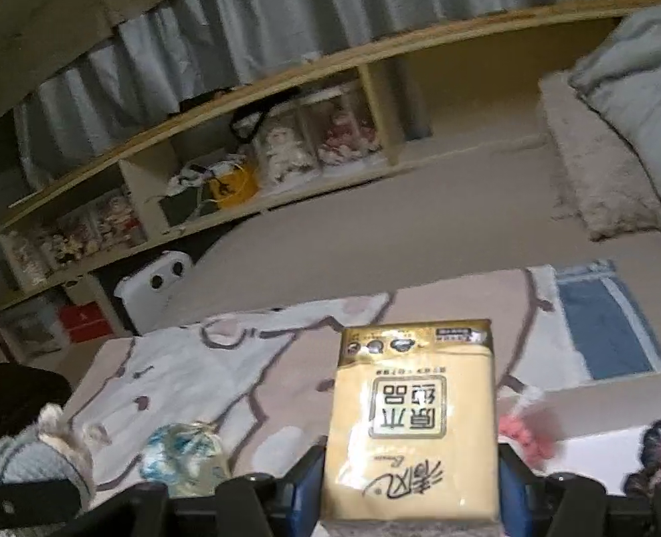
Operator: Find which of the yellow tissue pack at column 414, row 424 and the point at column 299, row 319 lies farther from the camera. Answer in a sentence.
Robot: Of the pair the yellow tissue pack at column 414, row 424 and the point at column 299, row 319, the one farther out is the point at column 299, row 319.
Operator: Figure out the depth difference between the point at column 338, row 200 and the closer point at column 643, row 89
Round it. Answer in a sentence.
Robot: The point at column 338, row 200 is more remote from the camera than the point at column 643, row 89 by 54 centimetres.
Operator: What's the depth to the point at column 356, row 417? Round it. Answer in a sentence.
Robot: From the viewpoint of this photo, the point at column 356, row 417 is 14 centimetres away.
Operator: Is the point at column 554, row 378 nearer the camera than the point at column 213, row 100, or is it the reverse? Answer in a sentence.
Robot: Between the point at column 554, row 378 and the point at column 213, row 100, the lens is nearest to the point at column 554, row 378.
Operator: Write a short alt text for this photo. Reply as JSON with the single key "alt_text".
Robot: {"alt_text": "A gripper holding a yellow packet in a bedroom-like space with a cartoon blanket and wooden shelves"}
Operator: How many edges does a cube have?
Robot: Twelve edges
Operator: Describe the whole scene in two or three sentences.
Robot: A gripper with dark jaws holds a shiny yellow packet with upside-down Chinese writing in front of a bed or similar soft surface. A blanket with a cartoon pattern is spread out behind it, with a fluffy cushion to the right. Along the back, wooden shelves hold clear cases and other items, with a grey curtain above them.
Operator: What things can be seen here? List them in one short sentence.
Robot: There is a yellow packet, gripper jaws, a patterned blanket, a fluffy cushion, wooden shelves, clear cases and a grey curtain.
